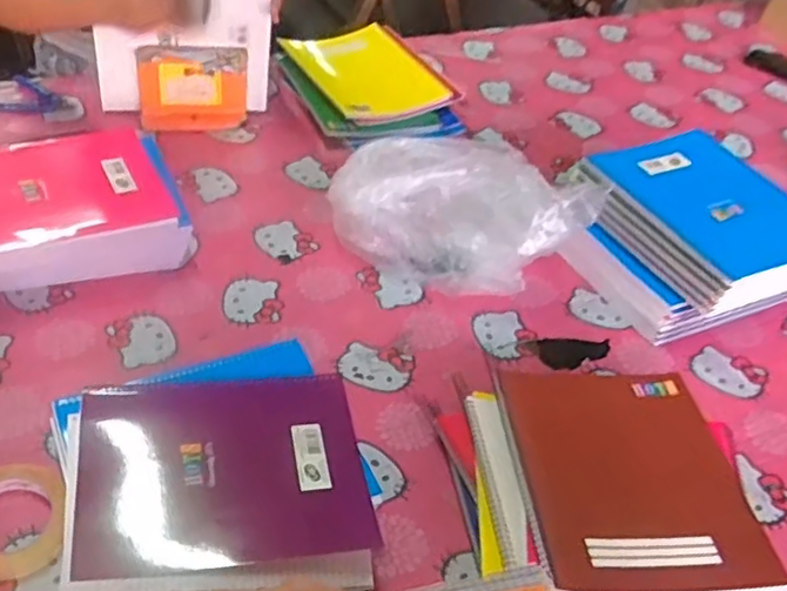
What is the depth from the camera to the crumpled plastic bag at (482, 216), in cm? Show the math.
Edges: (336, 170), (558, 250)
Actual span across the line of sight: about 30.3 cm
Span in the image = sqrt((558 - 336)^2 + (250 - 170)^2) = 236 px
Focal length: about 720 px
Distance from the camera = focal length * actual span / span in the image = 720 * 30.3 / 236 = 92.4 cm
